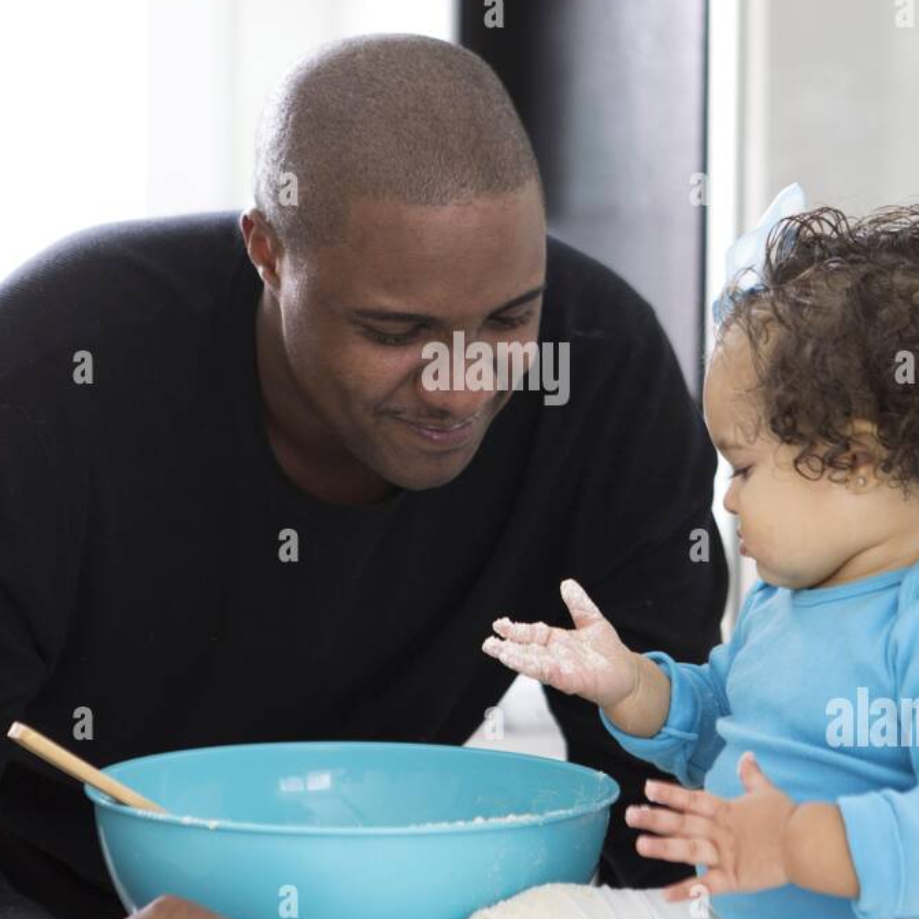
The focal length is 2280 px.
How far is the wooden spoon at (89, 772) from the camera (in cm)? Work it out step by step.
Edge pixels: (10, 726), (159, 816)
Actual span parallel to the image plane ~ 8.2 cm
Span in pixels = sqrt((159 - 10)**2 + (816 - 726)**2) = 174 px
Depth = focal length * actual span / span in pixels = 2280 * 8.2 / 174 = 107.4 cm
